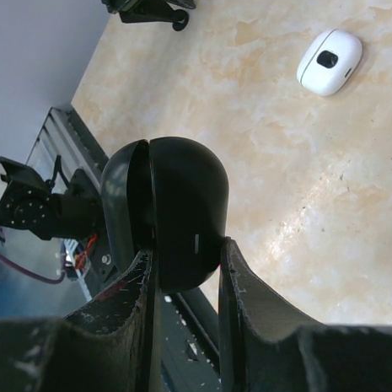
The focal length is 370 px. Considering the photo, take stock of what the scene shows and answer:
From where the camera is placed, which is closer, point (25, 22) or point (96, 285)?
point (96, 285)

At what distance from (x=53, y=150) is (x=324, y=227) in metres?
0.559

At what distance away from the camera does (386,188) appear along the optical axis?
271mm

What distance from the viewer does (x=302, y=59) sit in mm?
315

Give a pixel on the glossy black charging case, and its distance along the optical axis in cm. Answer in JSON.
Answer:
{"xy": [171, 206], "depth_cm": 11.4}

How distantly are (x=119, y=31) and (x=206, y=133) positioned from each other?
1.000 feet

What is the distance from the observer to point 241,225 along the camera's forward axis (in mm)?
361

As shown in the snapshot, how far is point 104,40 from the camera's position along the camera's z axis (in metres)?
0.629

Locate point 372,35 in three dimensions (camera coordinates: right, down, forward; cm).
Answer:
(14.8, -13.4, 29.8)

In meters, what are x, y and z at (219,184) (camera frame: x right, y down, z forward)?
(0.008, -0.004, 0.117)

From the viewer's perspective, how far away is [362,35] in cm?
30.4

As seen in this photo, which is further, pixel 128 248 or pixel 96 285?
pixel 96 285

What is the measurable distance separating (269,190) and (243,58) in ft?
0.504

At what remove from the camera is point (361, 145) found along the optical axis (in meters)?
0.289

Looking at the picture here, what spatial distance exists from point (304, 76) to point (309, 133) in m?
0.050

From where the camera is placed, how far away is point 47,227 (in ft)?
1.575

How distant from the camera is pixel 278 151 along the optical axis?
34.4 cm

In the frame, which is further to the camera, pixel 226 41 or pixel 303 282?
pixel 226 41
